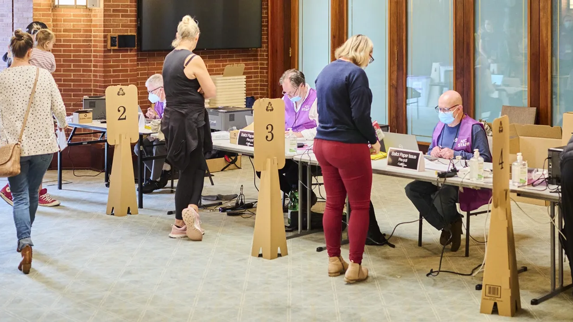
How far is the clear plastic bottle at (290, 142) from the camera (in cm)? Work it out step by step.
Opposite edges: (291, 130), (291, 154)
Actual span ≈ 17.0 cm
Apparent span = 154 - 130 = 24 px
Focal length ≈ 800 px
Depth = focal length * actual span / apparent span = 800 * 17.0 / 24 = 566.7 cm
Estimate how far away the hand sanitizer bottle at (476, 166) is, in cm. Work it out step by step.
Opposite edges: (476, 148), (475, 180)
Actual span ≈ 17.6 cm
Apparent span = sqrt((476 - 475)^2 + (180 - 148)^2) = 32 px
Depth = focal length * actual span / apparent span = 800 * 17.6 / 32 = 440.0 cm
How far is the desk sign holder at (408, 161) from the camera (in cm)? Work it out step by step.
Opposite edges: (386, 157), (424, 163)
Actual span ≈ 23.4 cm
Apparent span = sqrt((424 - 386)^2 + (163 - 157)^2) = 38 px
Depth = focal length * actual span / apparent span = 800 * 23.4 / 38 = 492.6 cm
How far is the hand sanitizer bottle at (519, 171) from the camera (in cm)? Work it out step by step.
Opposite edges: (519, 152), (519, 186)
Actual span ≈ 18.5 cm
Apparent span = 186 - 152 = 34 px
Depth = focal length * actual span / apparent span = 800 * 18.5 / 34 = 435.3 cm
